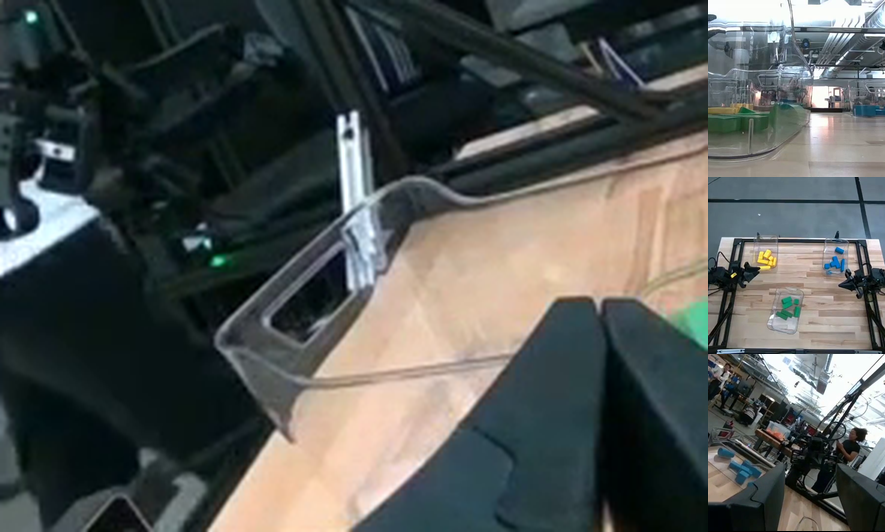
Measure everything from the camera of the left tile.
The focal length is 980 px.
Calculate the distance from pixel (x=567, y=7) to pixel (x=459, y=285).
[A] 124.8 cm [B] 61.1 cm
B
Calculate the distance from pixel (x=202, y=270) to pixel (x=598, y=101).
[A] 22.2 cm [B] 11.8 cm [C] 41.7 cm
C
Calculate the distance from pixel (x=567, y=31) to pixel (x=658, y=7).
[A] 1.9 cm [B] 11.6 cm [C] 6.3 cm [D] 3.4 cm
B
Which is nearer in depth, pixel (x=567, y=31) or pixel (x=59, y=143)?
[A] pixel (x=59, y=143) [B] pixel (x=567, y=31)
A
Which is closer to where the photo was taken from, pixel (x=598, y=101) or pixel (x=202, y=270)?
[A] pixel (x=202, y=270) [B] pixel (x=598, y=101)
B
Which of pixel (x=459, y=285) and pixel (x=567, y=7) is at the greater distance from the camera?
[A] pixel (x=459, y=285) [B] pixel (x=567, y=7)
B
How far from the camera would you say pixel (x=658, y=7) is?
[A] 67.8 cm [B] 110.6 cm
B
